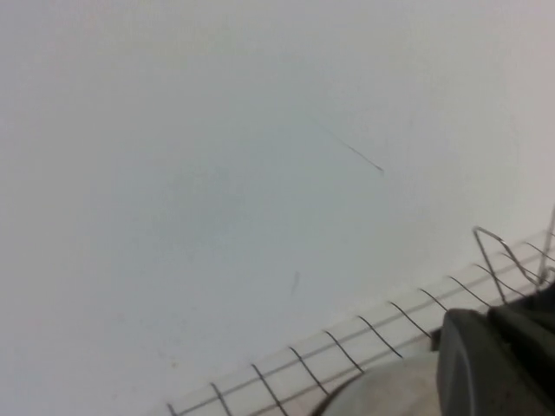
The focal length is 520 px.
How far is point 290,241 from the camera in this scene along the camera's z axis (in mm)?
547

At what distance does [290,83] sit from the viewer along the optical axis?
0.47 metres

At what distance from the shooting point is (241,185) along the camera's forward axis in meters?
0.49

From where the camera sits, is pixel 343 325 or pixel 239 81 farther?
pixel 343 325

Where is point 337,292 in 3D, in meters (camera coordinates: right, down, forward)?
(0.070, 0.098, 0.617)

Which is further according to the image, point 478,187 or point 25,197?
point 478,187

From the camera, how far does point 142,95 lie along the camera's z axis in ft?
1.34

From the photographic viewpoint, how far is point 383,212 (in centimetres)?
60.0

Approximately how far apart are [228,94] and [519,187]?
0.46 metres

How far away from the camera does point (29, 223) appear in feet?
1.32

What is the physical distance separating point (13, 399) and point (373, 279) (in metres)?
0.40

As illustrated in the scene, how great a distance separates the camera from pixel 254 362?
0.59 meters

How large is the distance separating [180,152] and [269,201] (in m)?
0.11

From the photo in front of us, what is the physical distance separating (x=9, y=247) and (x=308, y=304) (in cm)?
32.2

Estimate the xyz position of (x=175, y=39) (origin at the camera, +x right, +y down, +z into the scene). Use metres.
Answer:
(-0.080, -0.133, 0.406)

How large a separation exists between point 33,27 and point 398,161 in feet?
1.25

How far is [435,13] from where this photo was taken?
521 mm

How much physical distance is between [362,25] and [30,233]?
0.34m

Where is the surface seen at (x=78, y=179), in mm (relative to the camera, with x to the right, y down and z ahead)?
(-157, -24, 410)

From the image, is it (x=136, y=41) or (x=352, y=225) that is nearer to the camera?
(x=136, y=41)

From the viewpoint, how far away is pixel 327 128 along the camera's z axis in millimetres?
512

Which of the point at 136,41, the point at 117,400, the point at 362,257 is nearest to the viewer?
the point at 136,41

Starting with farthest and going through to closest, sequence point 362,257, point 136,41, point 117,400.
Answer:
point 362,257, point 117,400, point 136,41
